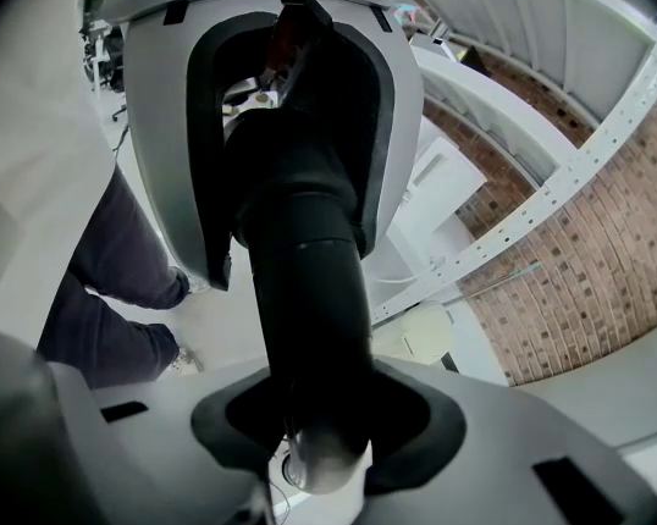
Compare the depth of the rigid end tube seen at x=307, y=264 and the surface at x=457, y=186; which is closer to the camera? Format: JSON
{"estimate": "rigid end tube seen at x=307, y=264"}
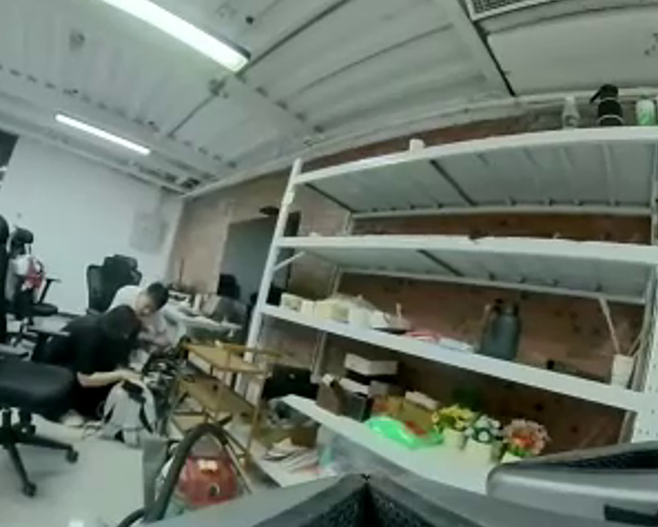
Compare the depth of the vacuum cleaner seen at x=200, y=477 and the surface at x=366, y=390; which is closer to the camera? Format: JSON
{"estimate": "vacuum cleaner seen at x=200, y=477"}
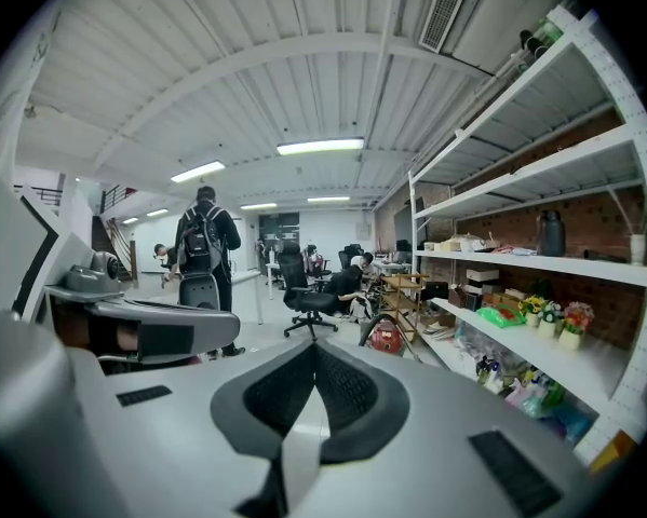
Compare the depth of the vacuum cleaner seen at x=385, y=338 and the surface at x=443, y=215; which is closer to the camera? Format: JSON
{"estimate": "vacuum cleaner seen at x=385, y=338"}
